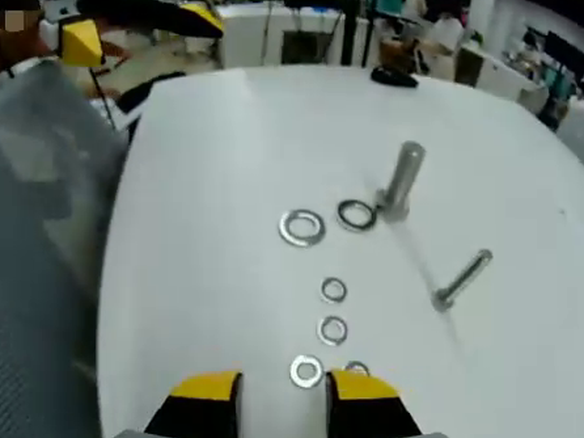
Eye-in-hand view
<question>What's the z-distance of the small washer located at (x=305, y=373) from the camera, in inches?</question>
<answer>5.4 in</answer>
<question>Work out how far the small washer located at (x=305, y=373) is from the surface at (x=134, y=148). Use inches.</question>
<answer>11.9 in</answer>
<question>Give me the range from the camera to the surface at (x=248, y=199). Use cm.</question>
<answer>23.1 cm</answer>
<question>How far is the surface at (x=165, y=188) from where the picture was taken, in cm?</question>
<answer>23.8 cm</answer>
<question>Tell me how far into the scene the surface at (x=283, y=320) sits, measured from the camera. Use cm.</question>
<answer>16.0 cm</answer>
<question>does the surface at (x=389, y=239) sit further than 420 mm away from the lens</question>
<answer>No</answer>
